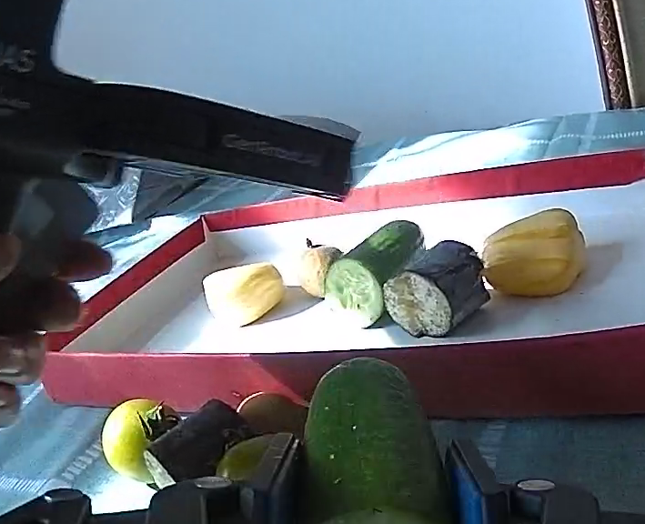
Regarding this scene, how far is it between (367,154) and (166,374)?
0.405 meters

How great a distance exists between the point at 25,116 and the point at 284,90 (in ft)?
2.362

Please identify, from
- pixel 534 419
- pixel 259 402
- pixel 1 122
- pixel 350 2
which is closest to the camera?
pixel 1 122

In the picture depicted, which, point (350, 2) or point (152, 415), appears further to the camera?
point (350, 2)

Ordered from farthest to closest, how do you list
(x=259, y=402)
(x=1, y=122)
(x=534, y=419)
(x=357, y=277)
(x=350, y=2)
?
1. (x=350, y=2)
2. (x=357, y=277)
3. (x=259, y=402)
4. (x=534, y=419)
5. (x=1, y=122)

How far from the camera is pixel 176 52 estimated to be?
0.901 meters

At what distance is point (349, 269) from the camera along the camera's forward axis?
320 mm

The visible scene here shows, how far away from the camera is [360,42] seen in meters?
0.785

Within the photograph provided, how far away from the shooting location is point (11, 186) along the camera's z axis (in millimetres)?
177

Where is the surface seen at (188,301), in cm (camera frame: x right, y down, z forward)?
(-8.4, 2.4, 42.2)

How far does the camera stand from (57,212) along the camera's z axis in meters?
0.199

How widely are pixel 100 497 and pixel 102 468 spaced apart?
2.1cm

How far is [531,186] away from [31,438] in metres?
0.308

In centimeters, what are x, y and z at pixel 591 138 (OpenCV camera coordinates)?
(21.2, -9.9, 50.6)

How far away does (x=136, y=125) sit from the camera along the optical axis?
0.576 feet

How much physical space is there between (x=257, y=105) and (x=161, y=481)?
712 mm

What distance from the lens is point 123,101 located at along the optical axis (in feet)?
0.570

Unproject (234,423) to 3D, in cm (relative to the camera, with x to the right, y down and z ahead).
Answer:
(-3.1, 5.6, 23.1)

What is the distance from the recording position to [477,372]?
22.0 centimetres

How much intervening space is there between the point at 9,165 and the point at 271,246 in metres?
0.294

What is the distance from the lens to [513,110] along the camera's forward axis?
0.741m

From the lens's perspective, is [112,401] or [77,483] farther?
[112,401]

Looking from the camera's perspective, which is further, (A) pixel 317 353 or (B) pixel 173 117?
(A) pixel 317 353
